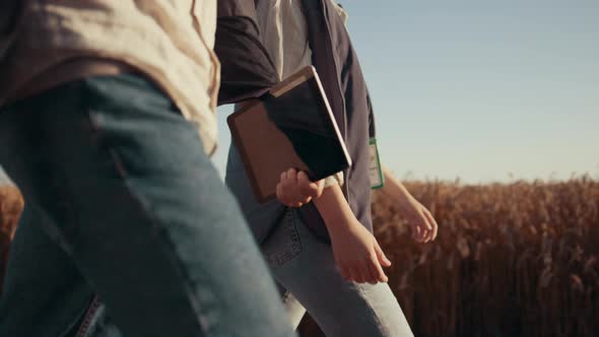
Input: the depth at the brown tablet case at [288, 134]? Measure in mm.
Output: ~2045 millimetres
